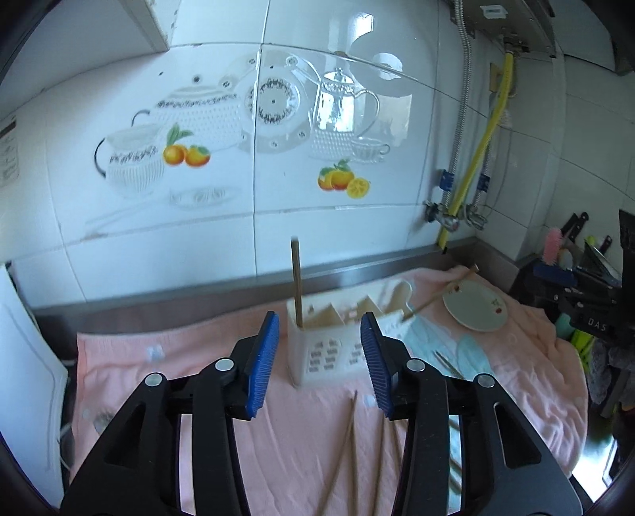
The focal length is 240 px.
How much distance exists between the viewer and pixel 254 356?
0.273 feet

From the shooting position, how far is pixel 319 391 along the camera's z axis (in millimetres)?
340

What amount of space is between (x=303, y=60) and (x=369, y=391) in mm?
504

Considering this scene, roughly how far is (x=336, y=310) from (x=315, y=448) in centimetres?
20.1

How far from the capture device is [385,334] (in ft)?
1.080

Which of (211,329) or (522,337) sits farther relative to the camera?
(522,337)

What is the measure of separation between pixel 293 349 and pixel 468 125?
0.587 m

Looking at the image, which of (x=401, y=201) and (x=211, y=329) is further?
(x=401, y=201)

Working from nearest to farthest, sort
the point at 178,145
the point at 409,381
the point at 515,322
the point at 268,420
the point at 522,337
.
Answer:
the point at 409,381 → the point at 178,145 → the point at 268,420 → the point at 522,337 → the point at 515,322

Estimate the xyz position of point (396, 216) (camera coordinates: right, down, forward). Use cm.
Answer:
(15.5, -8.0, 47.3)

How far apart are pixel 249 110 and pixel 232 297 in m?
0.281

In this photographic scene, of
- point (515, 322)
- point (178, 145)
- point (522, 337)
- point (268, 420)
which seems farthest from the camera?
point (515, 322)

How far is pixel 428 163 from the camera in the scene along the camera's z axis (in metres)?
0.439

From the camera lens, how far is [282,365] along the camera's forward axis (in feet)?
1.235

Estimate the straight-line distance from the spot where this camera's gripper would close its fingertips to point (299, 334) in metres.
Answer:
0.156

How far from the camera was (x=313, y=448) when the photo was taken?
0.255 metres

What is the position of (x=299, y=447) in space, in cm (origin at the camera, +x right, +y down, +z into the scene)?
(-2.7, 25.7, 25.5)

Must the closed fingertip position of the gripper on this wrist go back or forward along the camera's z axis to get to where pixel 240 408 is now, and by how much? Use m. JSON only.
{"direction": "back", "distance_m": 0.068}

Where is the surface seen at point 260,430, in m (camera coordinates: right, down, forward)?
(-0.083, 0.242, 0.270)

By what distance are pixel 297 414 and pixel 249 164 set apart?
36.2 cm

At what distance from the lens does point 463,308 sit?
1.703 ft

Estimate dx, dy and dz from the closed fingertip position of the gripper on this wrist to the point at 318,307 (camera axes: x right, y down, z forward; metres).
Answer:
(-0.002, 0.036, 0.204)

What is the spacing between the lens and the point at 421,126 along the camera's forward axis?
38.7 centimetres

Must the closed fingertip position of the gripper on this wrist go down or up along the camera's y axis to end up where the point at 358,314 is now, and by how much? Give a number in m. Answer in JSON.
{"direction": "down", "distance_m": 0.056}

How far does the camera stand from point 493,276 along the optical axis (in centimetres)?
59.5

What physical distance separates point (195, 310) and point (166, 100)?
31.5 cm

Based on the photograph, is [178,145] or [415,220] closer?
[178,145]
